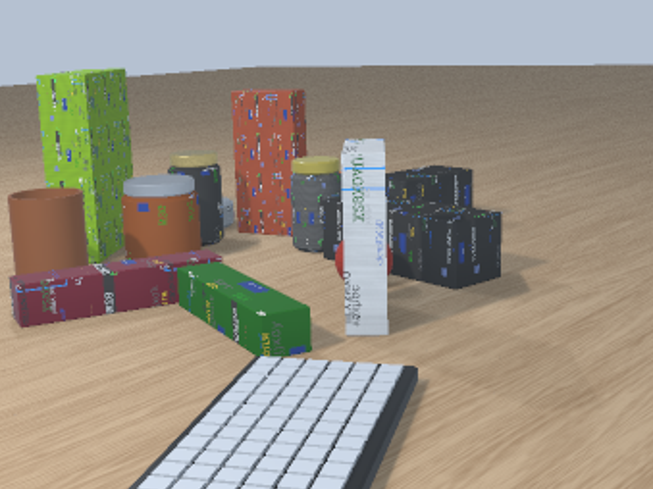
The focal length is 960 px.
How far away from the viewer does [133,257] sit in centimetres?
109.8

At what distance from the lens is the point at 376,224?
0.822 metres

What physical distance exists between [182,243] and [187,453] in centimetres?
53.9

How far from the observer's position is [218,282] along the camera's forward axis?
2.895 ft

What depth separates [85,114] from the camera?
109.9 centimetres

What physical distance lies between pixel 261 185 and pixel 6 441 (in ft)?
2.190

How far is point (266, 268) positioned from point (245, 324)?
0.287 m

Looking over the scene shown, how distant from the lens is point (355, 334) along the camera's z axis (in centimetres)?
84.4

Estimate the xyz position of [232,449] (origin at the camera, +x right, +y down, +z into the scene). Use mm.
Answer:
(-57, 124, 582)

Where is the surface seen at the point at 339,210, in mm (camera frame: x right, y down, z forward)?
(15, -38, 1095)

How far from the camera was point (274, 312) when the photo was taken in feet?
2.567

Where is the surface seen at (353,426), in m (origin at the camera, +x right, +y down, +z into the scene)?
(0.017, 0.115, 0.611)

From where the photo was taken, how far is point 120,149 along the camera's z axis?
1.214 metres

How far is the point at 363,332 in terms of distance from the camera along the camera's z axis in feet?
2.768

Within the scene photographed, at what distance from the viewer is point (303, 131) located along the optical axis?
1250mm
